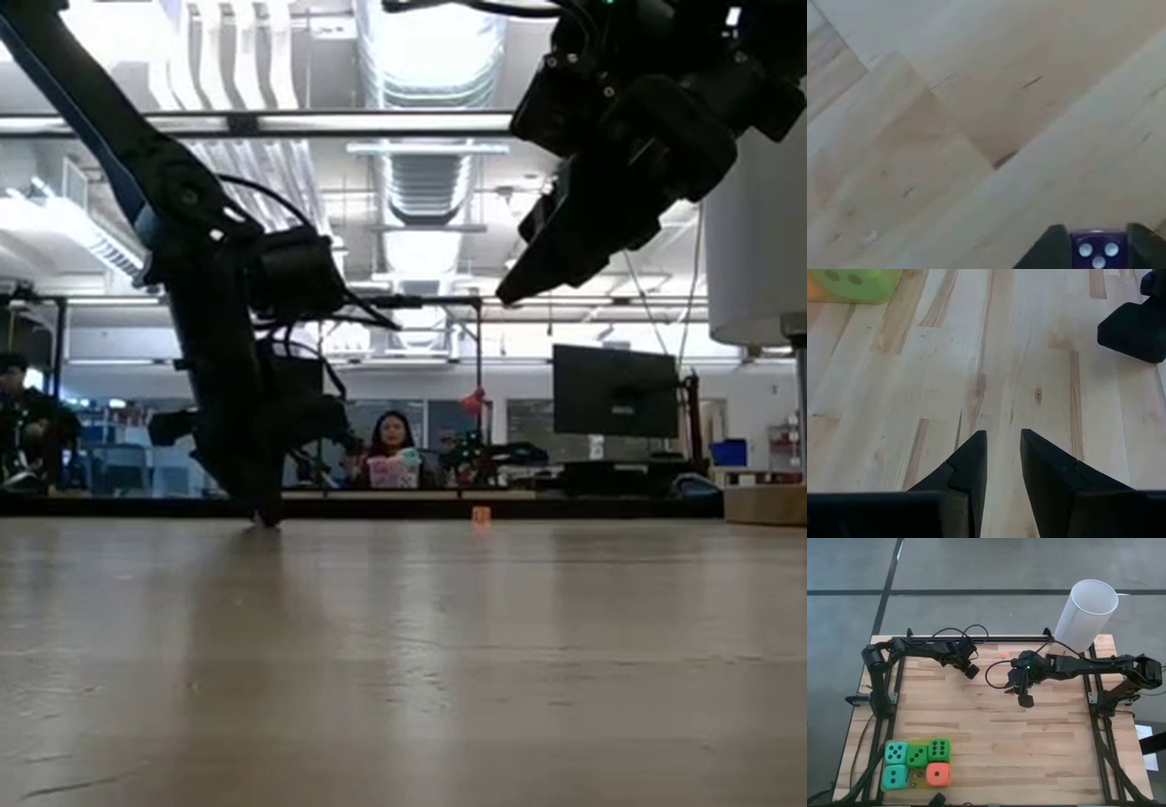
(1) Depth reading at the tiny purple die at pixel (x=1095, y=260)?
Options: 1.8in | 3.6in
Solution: 3.6in
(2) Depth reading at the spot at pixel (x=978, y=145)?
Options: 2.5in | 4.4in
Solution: 4.4in
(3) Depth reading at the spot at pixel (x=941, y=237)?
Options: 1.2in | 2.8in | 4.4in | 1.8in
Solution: 4.4in
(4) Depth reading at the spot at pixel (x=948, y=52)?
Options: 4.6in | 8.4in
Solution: 4.6in
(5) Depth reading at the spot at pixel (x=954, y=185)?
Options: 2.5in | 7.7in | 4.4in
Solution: 4.4in
